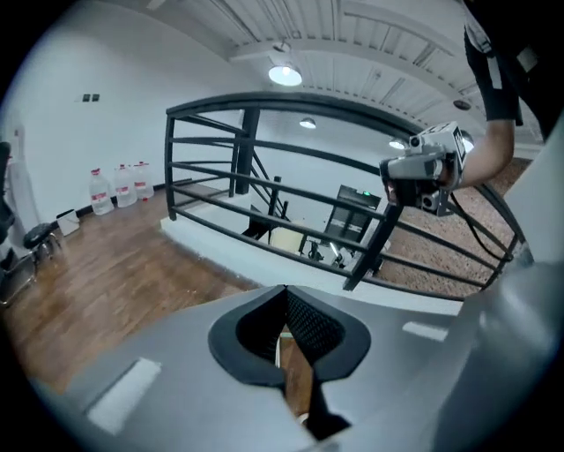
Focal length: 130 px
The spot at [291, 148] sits 49 cm from the camera.
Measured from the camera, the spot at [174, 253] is 76 cm away.
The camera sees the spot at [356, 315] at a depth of 6 cm.
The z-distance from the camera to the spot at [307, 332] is 8 cm.
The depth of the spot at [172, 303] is 47 cm.
